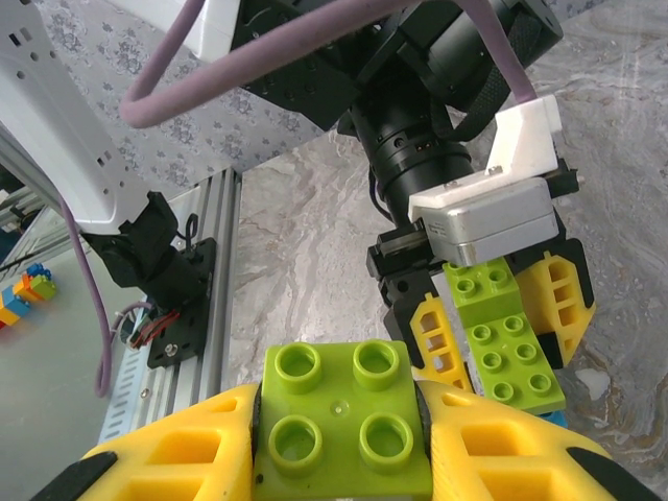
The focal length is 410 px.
Would the lime square brick at (x=339, y=418) be farther from the viewpoint than the spot at (x=28, y=337)? Answer yes or no.
no
Depth of the spot at (x=260, y=112) from the viewer? Roughly is fine.
69 cm
From the camera, how far is the spot at (x=546, y=44)? Roughly is fine.
20 cm
Identify whichever of the spot at (x=500, y=476) and the spot at (x=42, y=385) lies farther from the camera.
the spot at (x=42, y=385)
